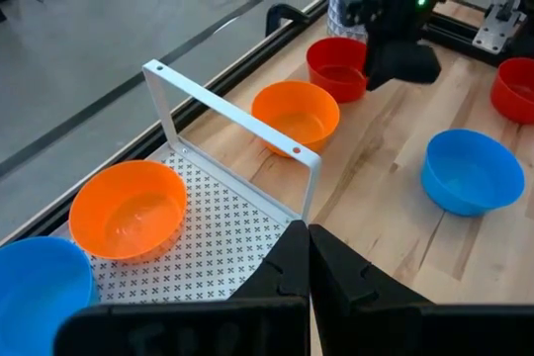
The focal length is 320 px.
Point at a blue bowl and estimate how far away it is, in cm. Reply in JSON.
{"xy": [473, 177], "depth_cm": 42.9}
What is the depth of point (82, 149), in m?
1.51
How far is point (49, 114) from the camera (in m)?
1.64
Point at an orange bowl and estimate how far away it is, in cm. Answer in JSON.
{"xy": [128, 208], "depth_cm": 37.8}
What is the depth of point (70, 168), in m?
1.45
